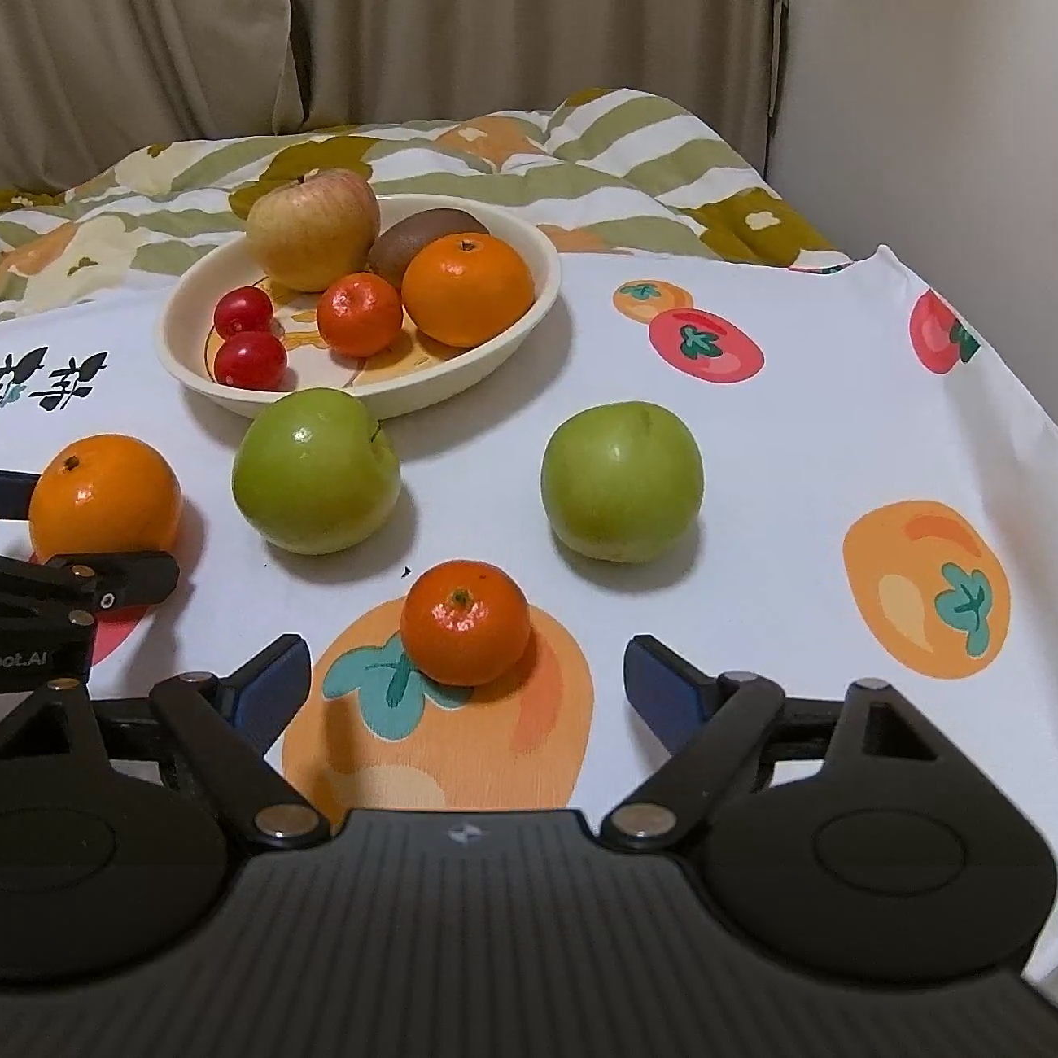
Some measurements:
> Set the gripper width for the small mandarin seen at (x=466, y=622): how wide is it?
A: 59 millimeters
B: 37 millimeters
B
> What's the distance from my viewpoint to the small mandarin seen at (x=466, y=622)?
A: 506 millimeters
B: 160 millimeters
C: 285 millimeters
B
